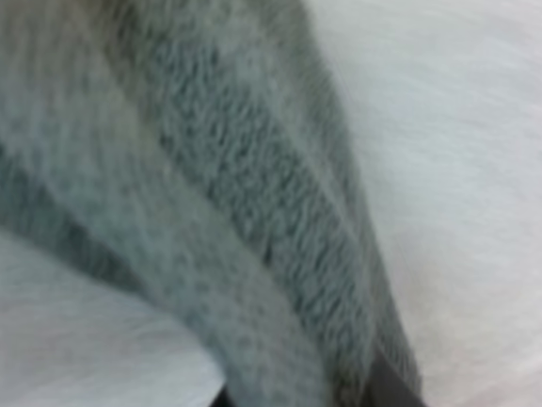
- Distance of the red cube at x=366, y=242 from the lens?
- I don't see a red cube.
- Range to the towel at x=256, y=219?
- In this image, the depth of the towel at x=256, y=219 is roughly 128 mm.
